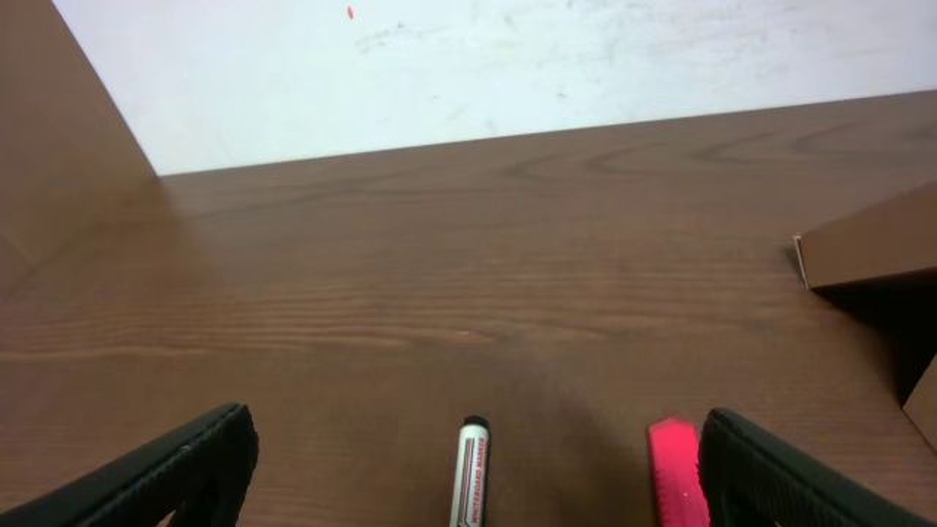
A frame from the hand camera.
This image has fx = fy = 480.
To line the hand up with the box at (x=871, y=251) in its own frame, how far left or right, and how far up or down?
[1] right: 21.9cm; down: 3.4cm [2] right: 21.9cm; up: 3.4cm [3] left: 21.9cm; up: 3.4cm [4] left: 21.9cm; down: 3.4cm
1
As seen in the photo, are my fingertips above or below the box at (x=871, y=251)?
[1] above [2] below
2
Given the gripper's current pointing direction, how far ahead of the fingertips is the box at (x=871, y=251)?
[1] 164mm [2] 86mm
1
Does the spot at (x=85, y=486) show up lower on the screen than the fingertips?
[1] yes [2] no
1
